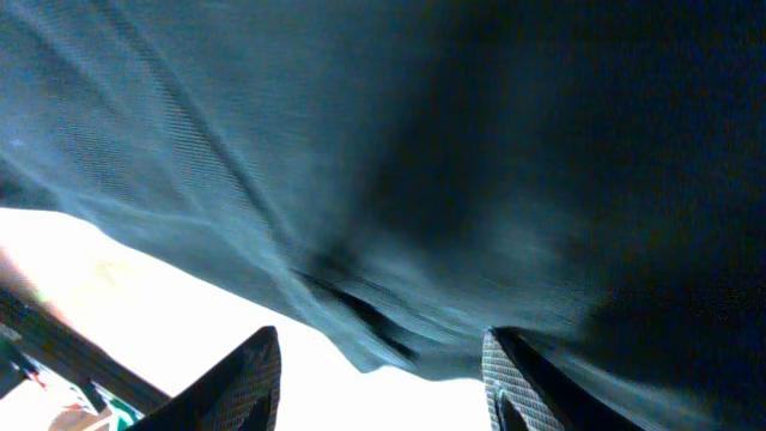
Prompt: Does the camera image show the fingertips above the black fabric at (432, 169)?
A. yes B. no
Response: B. no

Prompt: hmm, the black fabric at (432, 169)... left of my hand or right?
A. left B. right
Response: B. right

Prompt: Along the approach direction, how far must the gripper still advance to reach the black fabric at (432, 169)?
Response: 0.006 m

